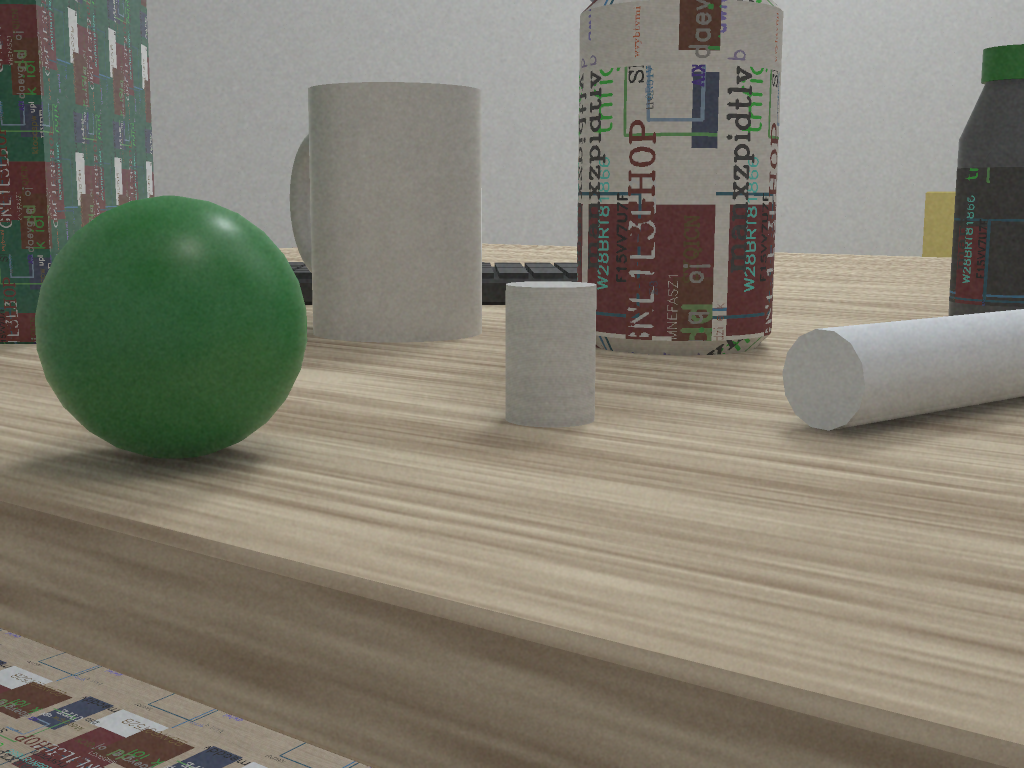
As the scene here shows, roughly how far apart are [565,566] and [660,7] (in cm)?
28.3

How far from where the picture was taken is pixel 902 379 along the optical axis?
0.288 metres

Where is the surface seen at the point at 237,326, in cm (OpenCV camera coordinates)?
(-5.5, -1.1, 23.7)

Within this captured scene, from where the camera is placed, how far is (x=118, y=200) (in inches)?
21.83

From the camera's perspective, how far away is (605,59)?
1.407 ft

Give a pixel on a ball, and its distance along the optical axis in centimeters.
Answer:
(171, 327), 23.1 centimeters

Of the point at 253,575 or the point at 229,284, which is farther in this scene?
the point at 229,284

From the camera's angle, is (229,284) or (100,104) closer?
(229,284)

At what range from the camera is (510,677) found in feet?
0.530

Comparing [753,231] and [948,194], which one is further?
[948,194]

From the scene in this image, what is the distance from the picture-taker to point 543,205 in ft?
11.690

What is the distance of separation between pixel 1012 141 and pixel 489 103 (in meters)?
3.197

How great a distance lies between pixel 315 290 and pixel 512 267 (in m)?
0.226

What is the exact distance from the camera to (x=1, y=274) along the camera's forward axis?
45.9cm

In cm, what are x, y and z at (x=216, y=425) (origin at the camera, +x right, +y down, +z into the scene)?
(-6.1, 0.9, 24.4)

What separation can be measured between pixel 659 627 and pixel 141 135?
509 mm

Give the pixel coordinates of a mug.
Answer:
[391,210]

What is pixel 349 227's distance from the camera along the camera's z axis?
47.0cm

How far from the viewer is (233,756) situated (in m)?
2.151
